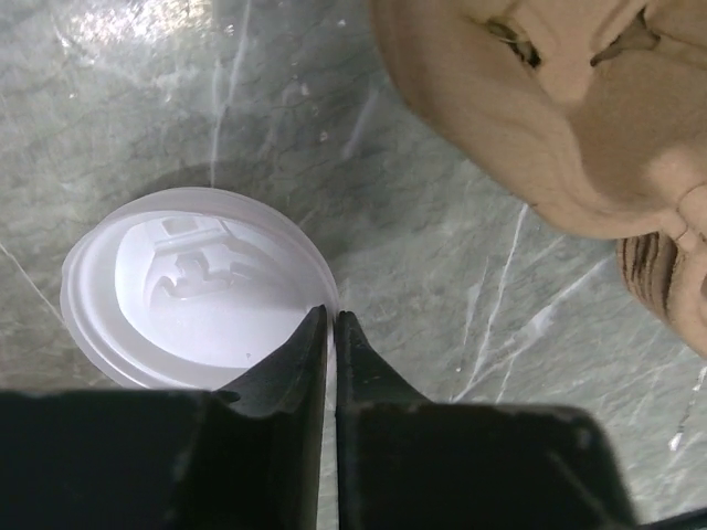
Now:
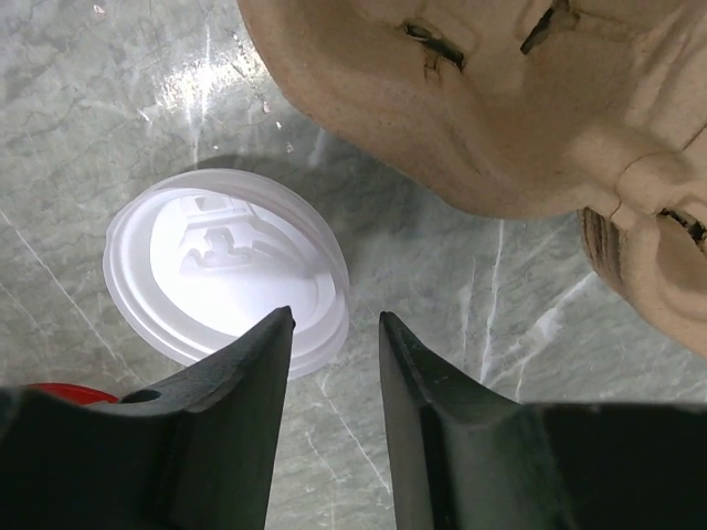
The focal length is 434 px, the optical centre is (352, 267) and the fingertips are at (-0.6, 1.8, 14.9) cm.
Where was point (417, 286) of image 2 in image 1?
[430, 284]
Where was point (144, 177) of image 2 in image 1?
[149, 157]
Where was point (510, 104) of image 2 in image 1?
[573, 115]
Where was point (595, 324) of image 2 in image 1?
[581, 320]
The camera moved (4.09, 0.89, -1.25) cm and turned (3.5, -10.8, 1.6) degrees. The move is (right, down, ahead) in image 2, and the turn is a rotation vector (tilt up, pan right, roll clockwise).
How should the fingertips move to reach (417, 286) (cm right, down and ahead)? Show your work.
Same point in image 1: (430, 284)
Lens distortion: small
Without the rotation = (430, 284) rotated by (-3.5, 10.8, -1.6) degrees = (520, 309)
Shift in x = 520 - 417 = 103 px
Pixels from centre = 520 - 352 = 168 px
Depth = (focal length * move right - pixels from centre * move ahead) / shift = (434 * 4.09 - 168 * (-1.25)) / 103 = (1775.06 - (-210)) / 103 = 1985.06 / 103 = 19.3 cm
Right of the camera = (x - centre x) * depth / focal length = (417 - 352) * 19.3 / 434 = 2.9 cm
Down from the camera = (y - centre y) * depth / focal length = (286 - 267) * 19.3 / 434 = 0.8 cm
Offset = (right, down, depth) - fingertips = (2.9, 0.8, 19.3) - (-0.6, 1.8, 14.9) = (3.5, -1.0, 4.4) cm
Between the fingers? no
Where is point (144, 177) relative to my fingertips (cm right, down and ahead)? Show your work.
Same point in image 1: (149, 157)
Lens distortion: small
Without the rotation = (149, 157) rotated by (-3.5, 10.8, -1.6) degrees = (241, 195)
Shift in x = 241 - 144 = 97 px
Pixels from centre = 241 - 352 = -111 px
Depth = (focal length * move right - pixels from centre * move ahead) / shift = (434 * 4.09 - (-111) * (-1.25)) / 97 = (1775.06 - 138.75) / 97 = 1636.31 / 97 = 16.9 cm
Right of the camera = (x - centre x) * depth / focal length = (144 - 352) * 16.9 / 434 = -8.1 cm
Down from the camera = (y - centre y) * depth / focal length = (177 - 267) * 16.9 / 434 = -3.5 cm
Offset = (right, down, depth) - fingertips = (-8.1, -3.5, 16.9) - (-0.6, 1.8, 14.9) = (-7.5, -5.3, 2.0) cm
Between the fingers? no
